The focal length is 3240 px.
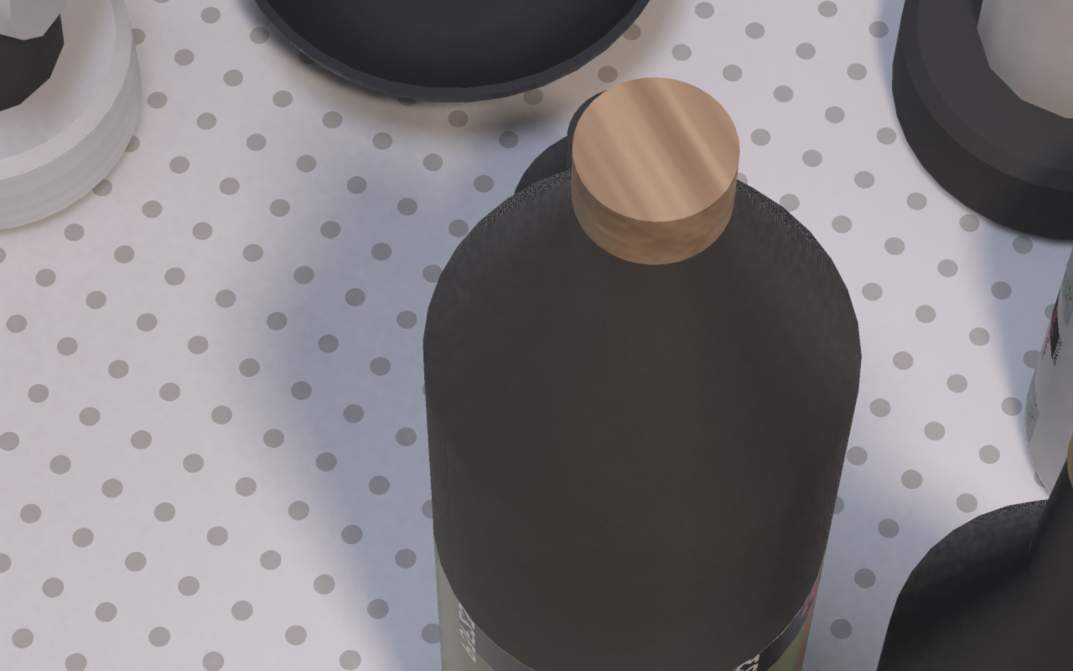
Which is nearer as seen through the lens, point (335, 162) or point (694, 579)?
point (694, 579)

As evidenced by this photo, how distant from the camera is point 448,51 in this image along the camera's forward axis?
95.0 centimetres

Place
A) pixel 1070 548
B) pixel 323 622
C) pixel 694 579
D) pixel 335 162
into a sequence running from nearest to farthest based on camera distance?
pixel 1070 548 < pixel 694 579 < pixel 323 622 < pixel 335 162

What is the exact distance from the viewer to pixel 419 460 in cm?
89.4

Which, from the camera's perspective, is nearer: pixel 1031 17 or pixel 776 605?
pixel 776 605

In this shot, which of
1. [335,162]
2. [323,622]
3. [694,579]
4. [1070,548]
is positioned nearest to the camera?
[1070,548]

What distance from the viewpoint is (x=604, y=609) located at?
2.153ft

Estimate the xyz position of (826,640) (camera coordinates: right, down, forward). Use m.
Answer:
(0.078, 0.082, 0.869)

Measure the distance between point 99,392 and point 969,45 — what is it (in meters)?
0.264

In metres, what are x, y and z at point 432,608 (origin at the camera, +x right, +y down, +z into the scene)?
(-0.028, 0.074, 0.873)

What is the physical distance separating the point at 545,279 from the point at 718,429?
0.145ft

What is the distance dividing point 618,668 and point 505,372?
0.092 m

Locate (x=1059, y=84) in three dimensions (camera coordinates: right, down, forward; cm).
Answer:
(14.4, -6.9, 89.2)

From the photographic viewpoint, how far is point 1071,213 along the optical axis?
35.76 inches

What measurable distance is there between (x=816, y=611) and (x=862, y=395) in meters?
0.067

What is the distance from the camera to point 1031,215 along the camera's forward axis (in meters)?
0.914

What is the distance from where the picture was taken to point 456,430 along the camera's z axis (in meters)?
0.636

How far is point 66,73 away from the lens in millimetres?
910

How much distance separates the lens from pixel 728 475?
2.040 feet

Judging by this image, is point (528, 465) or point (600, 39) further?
point (600, 39)

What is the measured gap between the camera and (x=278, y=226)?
3.043 ft

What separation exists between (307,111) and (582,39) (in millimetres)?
83

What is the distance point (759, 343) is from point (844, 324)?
0.121 ft
